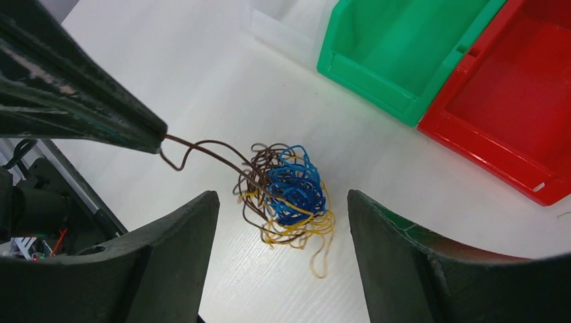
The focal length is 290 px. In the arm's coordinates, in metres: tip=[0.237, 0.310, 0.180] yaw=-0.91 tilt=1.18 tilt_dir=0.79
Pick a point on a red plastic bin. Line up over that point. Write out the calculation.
Red plastic bin: at (498, 114)
Going straight down, the gripper lands at: (327, 219)
Error right in the picture ~ 0.170 m
Error up in the picture ~ 0.096 m
Picture right, in the arm's axes = (cos(yaw), sin(yaw)) = (cos(-0.91), sin(-0.91)) = (0.614, -0.790)
Picture up, in the arm's axes = (-sin(yaw), cos(yaw)) = (0.790, 0.614)
Move = error right * picture right + error up * picture up = 0.170 * (0.614, -0.790) + 0.096 * (0.790, 0.614) = (0.180, -0.075) m
New position = tip + move = (0.237, 0.310) + (0.180, -0.075) = (0.417, 0.235) m
Distance to move = sqrt(0.180**2 + (-0.075)**2) = 0.195 m
Lined up to begin with (within 0.02 m)? 0.195 >= 0.02, so no
